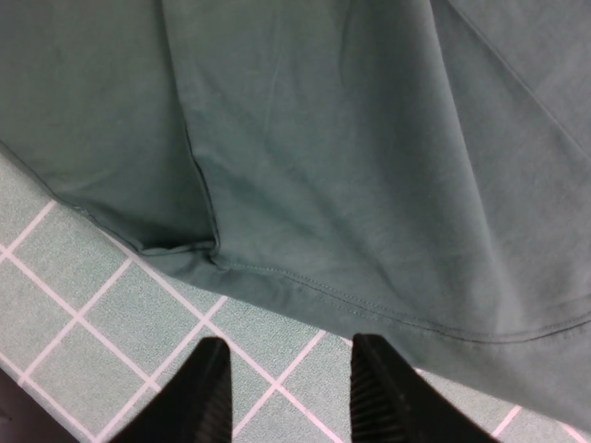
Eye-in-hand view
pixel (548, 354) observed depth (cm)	28.0
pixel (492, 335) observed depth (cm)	28.0
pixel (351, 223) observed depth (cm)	27.9
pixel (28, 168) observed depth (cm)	27.5
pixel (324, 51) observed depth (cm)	28.2
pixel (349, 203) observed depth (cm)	27.9
